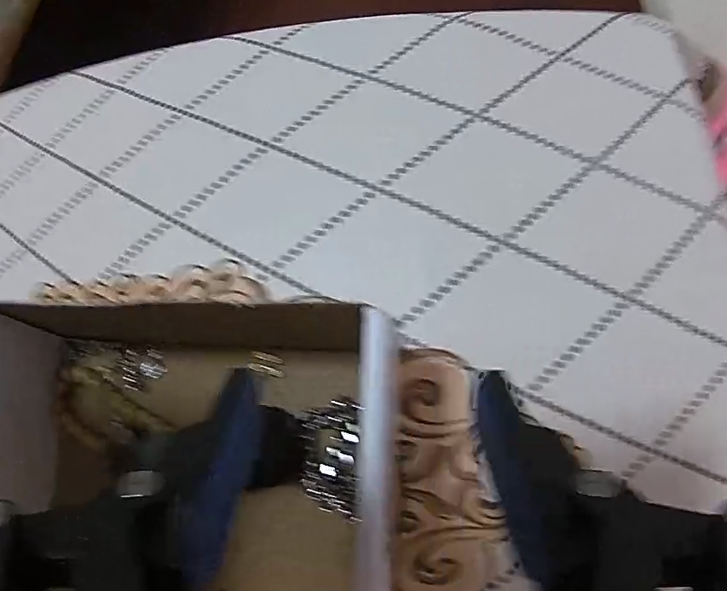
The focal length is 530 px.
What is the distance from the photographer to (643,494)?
18.9 centimetres

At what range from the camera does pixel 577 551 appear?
2.76 inches

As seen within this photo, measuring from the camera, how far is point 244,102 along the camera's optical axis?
0.880 feet

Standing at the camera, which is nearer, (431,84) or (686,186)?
(686,186)

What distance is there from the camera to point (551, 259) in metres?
0.222

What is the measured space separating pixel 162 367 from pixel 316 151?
0.423 ft

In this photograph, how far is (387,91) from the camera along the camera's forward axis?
25.6 centimetres

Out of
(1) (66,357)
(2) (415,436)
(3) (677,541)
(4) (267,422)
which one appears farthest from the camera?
(1) (66,357)

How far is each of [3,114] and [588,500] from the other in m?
0.412

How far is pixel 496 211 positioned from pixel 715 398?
13.4cm

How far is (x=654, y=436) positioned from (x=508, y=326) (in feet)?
0.269

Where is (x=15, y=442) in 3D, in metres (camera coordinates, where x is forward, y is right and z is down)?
(0.202, -0.163, 0.073)

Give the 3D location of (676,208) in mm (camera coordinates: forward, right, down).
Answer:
(217, 149, -38)

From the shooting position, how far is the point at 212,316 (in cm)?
17.6

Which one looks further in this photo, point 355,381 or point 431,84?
point 431,84

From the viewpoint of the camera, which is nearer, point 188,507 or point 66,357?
point 188,507

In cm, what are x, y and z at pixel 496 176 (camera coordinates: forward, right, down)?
(23.5, 6.2, -5.5)

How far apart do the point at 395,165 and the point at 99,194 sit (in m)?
0.167

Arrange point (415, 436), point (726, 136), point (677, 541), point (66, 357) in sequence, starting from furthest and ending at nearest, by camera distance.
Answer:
point (726, 136) → point (66, 357) → point (415, 436) → point (677, 541)

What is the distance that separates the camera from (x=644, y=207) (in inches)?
8.65

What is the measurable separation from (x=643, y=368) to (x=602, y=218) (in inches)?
2.79

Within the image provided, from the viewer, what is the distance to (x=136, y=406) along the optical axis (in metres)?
0.229

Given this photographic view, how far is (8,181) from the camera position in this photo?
0.285 metres
